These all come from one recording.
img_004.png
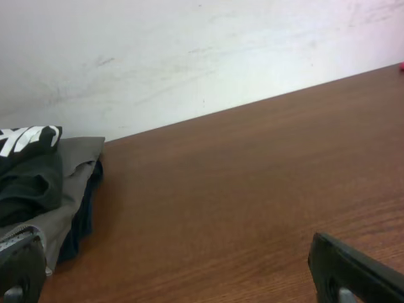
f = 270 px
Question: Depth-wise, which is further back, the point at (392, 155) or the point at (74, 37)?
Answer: The point at (74, 37).

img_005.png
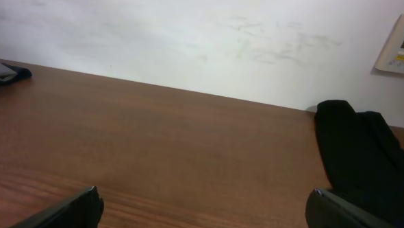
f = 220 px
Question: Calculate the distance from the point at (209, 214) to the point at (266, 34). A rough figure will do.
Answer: Around 0.43 m.

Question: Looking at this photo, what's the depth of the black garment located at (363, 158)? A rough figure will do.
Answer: Around 0.41 m.

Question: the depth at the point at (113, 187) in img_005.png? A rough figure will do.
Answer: Around 0.30 m.

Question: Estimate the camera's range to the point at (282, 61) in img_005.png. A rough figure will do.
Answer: Around 0.56 m.

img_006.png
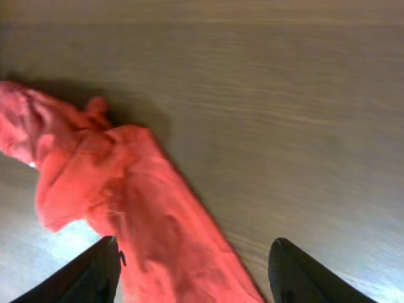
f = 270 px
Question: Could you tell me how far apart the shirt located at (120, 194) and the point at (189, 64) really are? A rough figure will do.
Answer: Around 0.18 m.

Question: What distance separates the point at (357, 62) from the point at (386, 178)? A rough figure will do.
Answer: Around 0.11 m.

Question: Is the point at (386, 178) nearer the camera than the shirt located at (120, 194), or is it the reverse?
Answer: The point at (386, 178).

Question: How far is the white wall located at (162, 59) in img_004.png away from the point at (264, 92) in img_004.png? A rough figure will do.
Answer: Around 0.25 m.

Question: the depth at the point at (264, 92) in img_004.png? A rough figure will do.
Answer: Around 0.65 m.

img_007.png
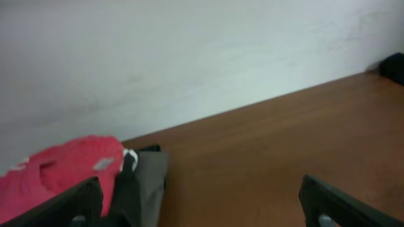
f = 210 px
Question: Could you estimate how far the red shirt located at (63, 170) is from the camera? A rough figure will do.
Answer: Around 0.31 m.

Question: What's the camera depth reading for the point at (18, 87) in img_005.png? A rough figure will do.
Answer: Around 0.53 m.

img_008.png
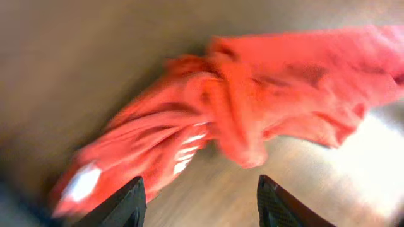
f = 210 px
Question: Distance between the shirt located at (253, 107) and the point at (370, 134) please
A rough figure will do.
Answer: Around 0.25 m.

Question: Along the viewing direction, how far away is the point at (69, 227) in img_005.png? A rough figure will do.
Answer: Around 0.07 m.

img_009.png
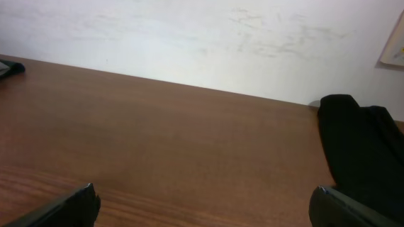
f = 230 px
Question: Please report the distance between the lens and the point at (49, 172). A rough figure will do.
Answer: Around 0.31 m.

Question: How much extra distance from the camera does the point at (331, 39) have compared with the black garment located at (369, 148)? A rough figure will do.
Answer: Around 0.09 m.

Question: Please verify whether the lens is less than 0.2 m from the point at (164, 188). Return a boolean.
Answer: False

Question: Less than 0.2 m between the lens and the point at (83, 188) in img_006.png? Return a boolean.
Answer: False

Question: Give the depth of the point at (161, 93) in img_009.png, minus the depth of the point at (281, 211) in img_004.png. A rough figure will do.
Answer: 0.22 m.

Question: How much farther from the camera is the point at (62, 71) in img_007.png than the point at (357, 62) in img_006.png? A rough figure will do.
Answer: 0.19 m.

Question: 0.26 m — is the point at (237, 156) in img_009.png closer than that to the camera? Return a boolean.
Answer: False

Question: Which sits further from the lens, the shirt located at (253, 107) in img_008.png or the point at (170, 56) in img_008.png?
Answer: The point at (170, 56) in img_008.png.

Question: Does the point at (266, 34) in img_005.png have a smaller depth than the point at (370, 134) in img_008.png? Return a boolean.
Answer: False

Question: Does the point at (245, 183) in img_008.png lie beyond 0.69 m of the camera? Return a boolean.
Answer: False

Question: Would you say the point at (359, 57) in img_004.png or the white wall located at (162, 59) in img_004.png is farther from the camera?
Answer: The point at (359, 57) in img_004.png.

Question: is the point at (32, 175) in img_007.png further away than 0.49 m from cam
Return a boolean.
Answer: False

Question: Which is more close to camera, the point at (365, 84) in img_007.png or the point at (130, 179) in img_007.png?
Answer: The point at (130, 179) in img_007.png.

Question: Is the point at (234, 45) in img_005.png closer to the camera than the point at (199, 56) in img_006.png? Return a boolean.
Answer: False

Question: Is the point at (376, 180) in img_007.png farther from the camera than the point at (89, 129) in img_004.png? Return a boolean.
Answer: False

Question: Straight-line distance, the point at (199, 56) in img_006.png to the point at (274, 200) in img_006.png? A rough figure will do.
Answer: Around 0.19 m.

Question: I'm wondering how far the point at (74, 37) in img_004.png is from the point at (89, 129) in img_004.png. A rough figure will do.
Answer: Around 0.19 m.

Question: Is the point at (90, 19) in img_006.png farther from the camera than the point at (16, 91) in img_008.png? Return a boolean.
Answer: True

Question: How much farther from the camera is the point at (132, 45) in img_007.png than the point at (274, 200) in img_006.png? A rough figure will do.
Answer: 0.16 m.

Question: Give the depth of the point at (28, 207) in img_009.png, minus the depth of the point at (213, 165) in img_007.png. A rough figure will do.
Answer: -0.19 m.

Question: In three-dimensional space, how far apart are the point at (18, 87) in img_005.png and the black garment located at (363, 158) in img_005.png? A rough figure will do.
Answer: Around 0.77 m.

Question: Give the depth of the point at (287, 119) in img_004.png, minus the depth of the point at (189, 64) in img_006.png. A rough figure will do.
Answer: 0.22 m.

